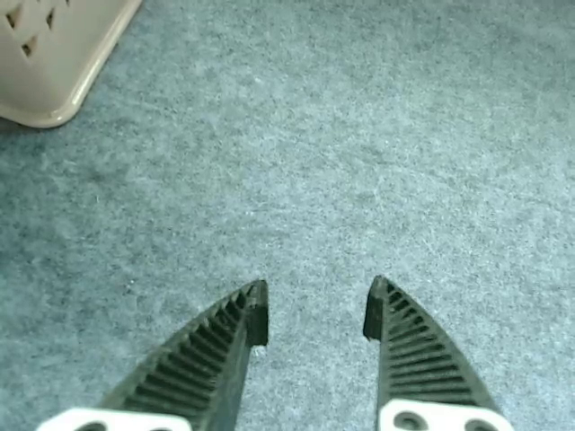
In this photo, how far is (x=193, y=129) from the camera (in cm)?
22.6

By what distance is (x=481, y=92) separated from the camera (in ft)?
0.94

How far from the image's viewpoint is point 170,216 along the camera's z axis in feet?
0.68

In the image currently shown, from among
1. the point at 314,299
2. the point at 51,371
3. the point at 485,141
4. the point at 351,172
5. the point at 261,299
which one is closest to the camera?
the point at 261,299

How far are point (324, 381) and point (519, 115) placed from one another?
22.7 centimetres

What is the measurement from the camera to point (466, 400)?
0.08 metres

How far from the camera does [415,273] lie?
0.23 m

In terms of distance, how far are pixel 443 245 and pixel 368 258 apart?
0.05m

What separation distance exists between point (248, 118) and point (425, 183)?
0.11 meters

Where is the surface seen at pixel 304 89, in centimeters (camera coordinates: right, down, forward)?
(0.3, -7.9, 25.3)

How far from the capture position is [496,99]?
11.33 inches

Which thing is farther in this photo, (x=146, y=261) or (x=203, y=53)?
(x=203, y=53)

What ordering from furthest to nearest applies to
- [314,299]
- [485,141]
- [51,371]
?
[485,141] → [314,299] → [51,371]

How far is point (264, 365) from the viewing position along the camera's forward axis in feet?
0.63

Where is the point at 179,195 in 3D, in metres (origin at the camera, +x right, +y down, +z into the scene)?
(-0.063, -0.011, 0.211)

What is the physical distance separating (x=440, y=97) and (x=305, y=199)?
0.415 ft

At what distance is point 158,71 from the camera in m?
0.23

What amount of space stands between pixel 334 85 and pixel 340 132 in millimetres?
34

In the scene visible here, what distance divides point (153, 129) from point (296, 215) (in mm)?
91

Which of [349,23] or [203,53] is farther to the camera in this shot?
[349,23]

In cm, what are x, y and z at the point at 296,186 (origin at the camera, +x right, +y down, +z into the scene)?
(-0.2, -1.7, 22.8)

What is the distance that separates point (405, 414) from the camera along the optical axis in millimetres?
70

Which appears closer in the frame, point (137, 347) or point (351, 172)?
point (137, 347)
